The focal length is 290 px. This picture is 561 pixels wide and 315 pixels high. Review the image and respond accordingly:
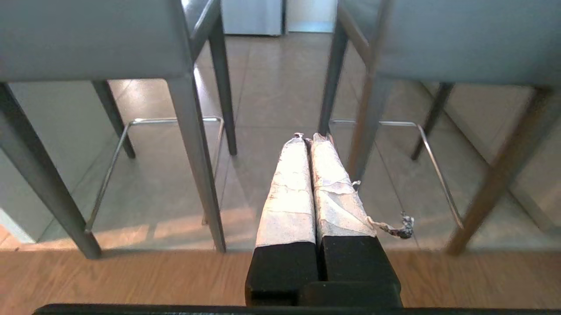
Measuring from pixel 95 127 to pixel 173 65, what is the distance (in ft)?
2.669

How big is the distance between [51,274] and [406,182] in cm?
111.2

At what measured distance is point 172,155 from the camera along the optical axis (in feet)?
3.544

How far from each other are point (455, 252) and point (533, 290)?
19.8cm

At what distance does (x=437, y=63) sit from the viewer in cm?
45.3

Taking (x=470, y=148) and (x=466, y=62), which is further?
(x=470, y=148)

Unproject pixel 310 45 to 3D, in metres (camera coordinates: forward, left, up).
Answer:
(1.955, -0.196, 0.802)

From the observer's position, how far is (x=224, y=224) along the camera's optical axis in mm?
869

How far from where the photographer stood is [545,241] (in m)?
0.853

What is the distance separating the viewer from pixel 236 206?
0.920 meters

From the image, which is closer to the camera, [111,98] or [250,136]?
[111,98]

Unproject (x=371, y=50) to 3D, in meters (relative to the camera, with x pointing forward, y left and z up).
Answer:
(0.466, -0.147, 0.182)

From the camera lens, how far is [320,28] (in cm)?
213.6

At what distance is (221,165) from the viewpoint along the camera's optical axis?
3.459 ft

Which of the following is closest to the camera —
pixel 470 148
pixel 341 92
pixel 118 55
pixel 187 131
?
pixel 118 55

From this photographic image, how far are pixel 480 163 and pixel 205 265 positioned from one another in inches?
42.46

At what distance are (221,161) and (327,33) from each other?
154.1 centimetres

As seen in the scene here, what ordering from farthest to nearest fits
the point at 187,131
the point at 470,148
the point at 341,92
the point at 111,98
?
the point at 341,92 > the point at 470,148 > the point at 111,98 > the point at 187,131

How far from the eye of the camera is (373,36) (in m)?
0.452

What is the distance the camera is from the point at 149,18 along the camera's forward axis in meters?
0.384

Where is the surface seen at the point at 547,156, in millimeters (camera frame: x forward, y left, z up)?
(804, -759, 13)

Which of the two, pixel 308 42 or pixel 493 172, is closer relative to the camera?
pixel 493 172

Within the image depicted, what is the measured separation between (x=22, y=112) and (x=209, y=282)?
0.543m
